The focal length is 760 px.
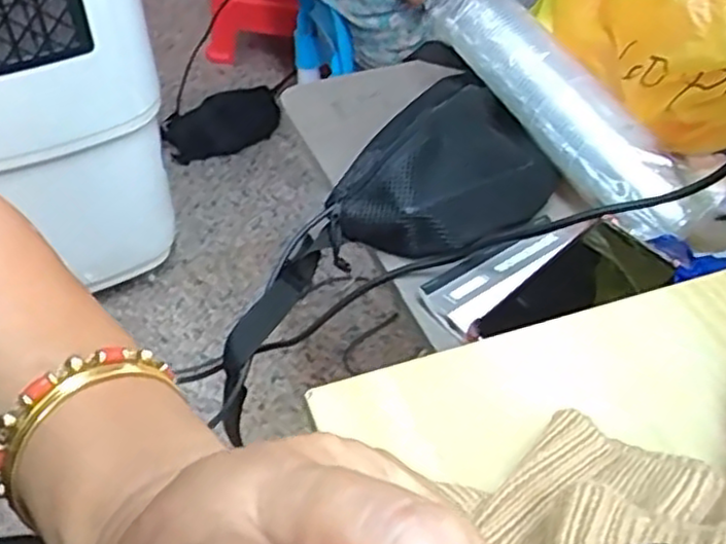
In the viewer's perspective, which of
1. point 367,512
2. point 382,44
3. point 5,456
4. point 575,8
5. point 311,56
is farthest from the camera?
point 311,56

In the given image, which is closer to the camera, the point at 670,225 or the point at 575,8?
the point at 670,225

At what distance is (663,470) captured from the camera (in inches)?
8.96

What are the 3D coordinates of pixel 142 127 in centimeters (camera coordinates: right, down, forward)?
(-32.4, -21.4, 111.4)

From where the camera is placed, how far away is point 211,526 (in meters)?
0.131

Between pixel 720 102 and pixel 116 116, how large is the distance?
769 millimetres

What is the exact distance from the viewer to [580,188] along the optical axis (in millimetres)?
610

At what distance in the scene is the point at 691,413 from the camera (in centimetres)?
28.4

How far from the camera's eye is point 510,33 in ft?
2.148

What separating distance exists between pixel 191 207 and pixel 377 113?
78.1 cm

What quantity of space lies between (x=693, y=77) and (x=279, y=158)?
3.608 feet

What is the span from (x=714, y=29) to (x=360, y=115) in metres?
0.326

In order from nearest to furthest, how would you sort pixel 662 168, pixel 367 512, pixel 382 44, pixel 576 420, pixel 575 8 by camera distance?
1. pixel 367 512
2. pixel 576 420
3. pixel 662 168
4. pixel 575 8
5. pixel 382 44

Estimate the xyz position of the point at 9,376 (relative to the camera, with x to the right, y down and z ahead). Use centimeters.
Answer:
(-11.1, 3.3, 24.1)

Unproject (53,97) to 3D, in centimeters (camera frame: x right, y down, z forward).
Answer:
(-40.2, -22.7, 97.9)

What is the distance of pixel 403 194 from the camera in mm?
569

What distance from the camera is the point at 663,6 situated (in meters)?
0.568

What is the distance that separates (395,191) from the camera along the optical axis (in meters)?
0.570

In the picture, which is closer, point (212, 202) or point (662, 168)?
point (662, 168)

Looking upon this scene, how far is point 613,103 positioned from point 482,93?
0.109m

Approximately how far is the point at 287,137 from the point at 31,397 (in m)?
1.422

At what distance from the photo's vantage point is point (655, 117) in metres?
0.604

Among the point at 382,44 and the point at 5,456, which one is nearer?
the point at 5,456
